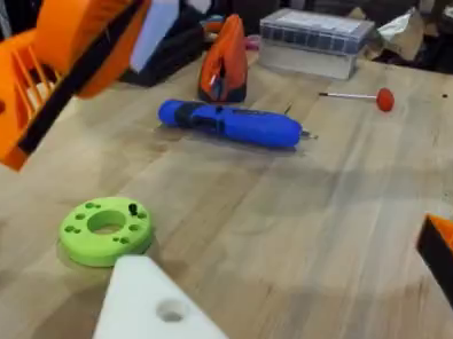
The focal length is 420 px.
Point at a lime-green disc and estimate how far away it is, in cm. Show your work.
Location: (106, 230)
Opposite edges: (60, 231), (151, 231)
Size in the image = 151 - 60 = 91 px
Real size ≈ 8.6 cm
Distance from the camera = focal length · real size / size in the image = 420 · 8.6 / 91 = 39.7 cm
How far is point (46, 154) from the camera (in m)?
0.543
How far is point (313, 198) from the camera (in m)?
0.488
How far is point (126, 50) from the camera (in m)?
0.237
